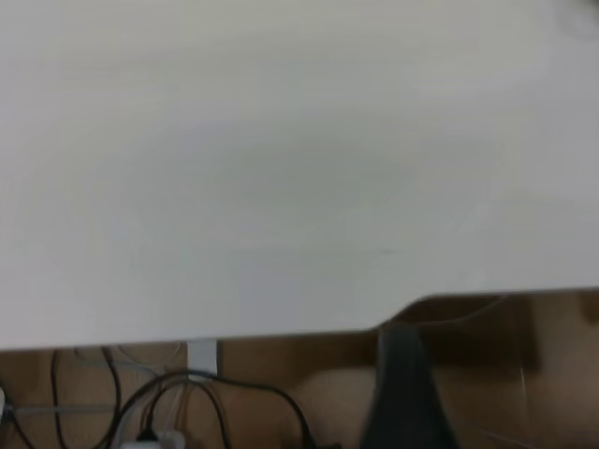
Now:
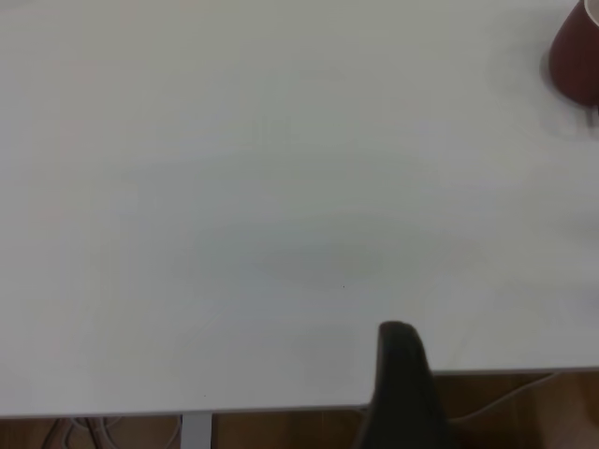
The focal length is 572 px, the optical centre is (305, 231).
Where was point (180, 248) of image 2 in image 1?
[172, 172]
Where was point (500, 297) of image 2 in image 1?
[505, 217]
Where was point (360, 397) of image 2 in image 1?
[362, 320]
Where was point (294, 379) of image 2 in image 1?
[295, 305]
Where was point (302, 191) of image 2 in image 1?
[299, 107]
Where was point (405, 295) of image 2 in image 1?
[408, 217]
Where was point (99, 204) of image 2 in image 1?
[83, 126]
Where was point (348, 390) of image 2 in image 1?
[350, 314]
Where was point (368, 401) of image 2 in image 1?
[372, 327]
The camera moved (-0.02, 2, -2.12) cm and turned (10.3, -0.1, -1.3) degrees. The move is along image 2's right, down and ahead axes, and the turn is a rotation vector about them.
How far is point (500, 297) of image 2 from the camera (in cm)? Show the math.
Match in image 1: (505, 217)
Lens distortion: small
Corrected for the turn = (505, 217) rotated by (-10.3, 0.1, 1.3) degrees = (508, 325)
Parallax in y = 325 − 297 = 28 px
Pixels from centre = 325 − 231 = 94 px
Depth = (focal length × move down − pixels from centre × move ahead) / parallax = (572 × 2 − 94 × (-2.12)) / 28 = (1144 − (-199.28)) / 28 = 1343.28 / 28 = 48.0 cm
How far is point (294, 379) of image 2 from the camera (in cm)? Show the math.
Match in image 1: (295, 305)
Lens distortion: small
Corrected for the turn = (295, 305) rotated by (-10.3, 0.1, 1.3) degrees = (293, 413)
Parallax in y = 413 − 379 = 34 px
Pixels from centre = 413 − 231 = 182 px
Depth = (focal length × move down − pixels from centre × move ahead) / parallax = (572 × 2 − 182 × (-2.12)) / 34 = (1144 − (-385.84)) / 34 = 1529.84 / 34 = 45.0 cm
